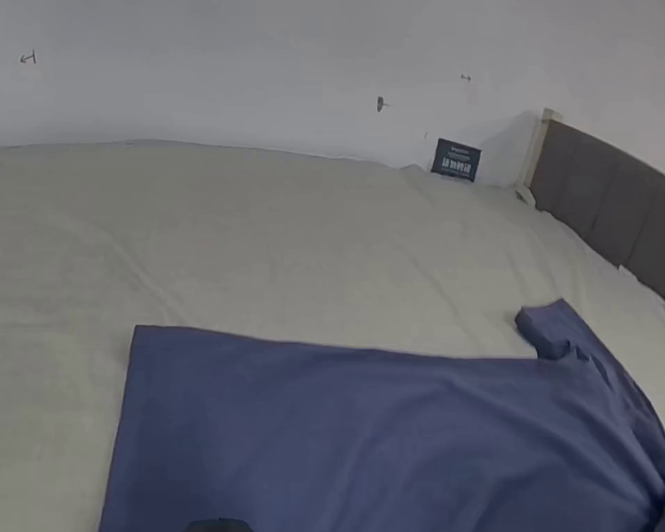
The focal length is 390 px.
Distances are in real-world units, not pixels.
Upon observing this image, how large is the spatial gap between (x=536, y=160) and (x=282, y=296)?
124.3 centimetres

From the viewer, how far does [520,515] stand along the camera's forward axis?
0.805 feet

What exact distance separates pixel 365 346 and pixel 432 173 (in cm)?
97.4

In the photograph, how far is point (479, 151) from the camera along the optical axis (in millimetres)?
1310

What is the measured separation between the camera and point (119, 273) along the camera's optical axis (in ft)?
1.217

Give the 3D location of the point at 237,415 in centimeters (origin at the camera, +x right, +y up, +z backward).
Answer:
(-6.5, -10.6, -26.2)

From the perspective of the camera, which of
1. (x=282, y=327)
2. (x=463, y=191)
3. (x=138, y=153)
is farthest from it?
(x=463, y=191)

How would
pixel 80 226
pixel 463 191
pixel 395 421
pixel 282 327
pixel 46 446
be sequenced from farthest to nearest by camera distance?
pixel 463 191 > pixel 80 226 > pixel 282 327 > pixel 395 421 > pixel 46 446

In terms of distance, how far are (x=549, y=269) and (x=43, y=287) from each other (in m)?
0.813

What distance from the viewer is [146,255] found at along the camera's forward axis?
1.357 feet

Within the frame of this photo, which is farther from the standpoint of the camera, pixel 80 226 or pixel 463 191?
pixel 463 191

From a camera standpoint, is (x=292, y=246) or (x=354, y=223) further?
(x=354, y=223)

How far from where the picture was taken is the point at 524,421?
0.339m

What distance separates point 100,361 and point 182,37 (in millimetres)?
956

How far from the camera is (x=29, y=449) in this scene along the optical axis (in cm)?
18.2

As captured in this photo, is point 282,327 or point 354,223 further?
point 354,223

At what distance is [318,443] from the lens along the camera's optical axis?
25.9 cm

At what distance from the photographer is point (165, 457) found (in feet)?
0.703

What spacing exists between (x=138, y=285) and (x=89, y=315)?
0.065 meters

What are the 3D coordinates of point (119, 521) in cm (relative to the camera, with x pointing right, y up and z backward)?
(-11.5, -14.5, -16.7)

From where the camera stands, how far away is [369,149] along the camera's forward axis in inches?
47.51

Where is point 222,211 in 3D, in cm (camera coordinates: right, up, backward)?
(-15.7, 8.3, -57.0)

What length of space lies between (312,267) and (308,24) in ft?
2.749
